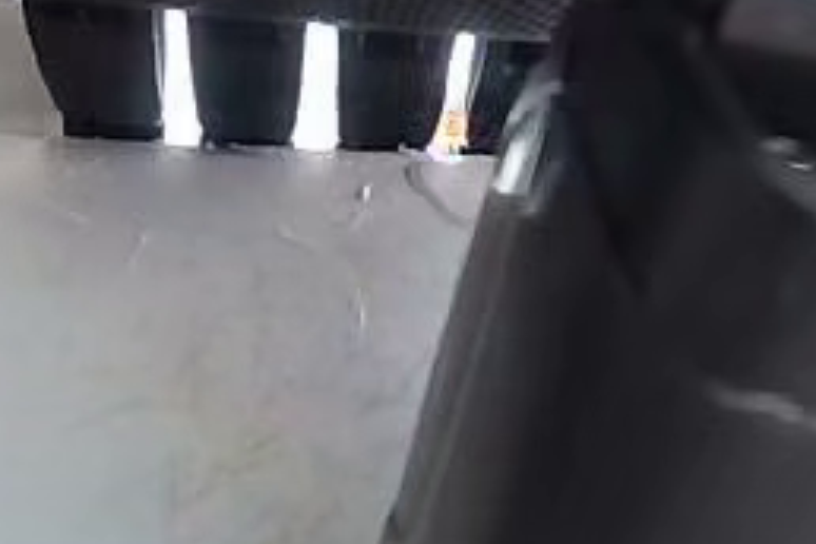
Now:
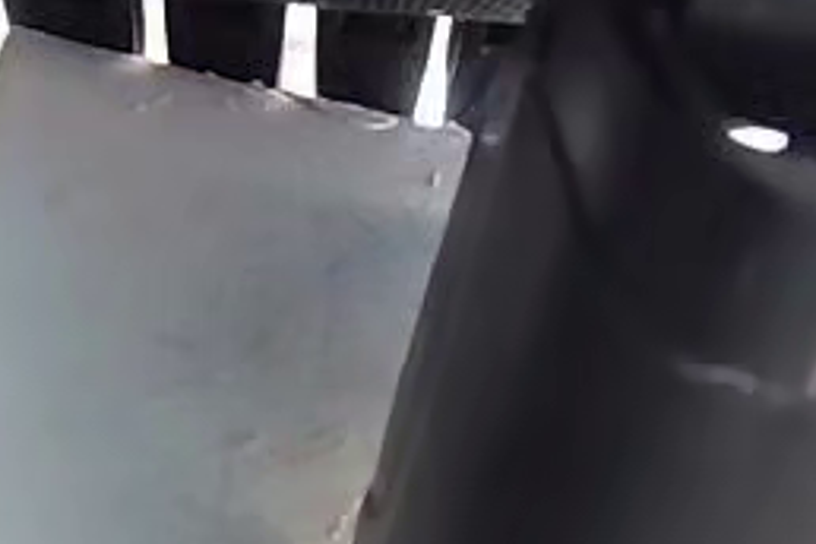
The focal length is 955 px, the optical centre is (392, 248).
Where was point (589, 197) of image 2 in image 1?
on the gripper
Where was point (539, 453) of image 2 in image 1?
on the gripper
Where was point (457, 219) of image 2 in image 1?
on the gripper
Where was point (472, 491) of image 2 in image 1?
on the gripper
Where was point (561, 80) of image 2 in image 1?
on the gripper
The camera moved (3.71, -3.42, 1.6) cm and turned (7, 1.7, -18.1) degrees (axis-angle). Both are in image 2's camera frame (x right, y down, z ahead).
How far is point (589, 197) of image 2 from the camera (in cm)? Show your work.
In image 1: it moves with the camera, so can't triangulate
Depth by eye ≈ 5.5 cm
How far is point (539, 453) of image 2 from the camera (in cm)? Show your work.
In image 1: it moves with the camera, so can't triangulate
Depth by eye ≈ 5.9 cm
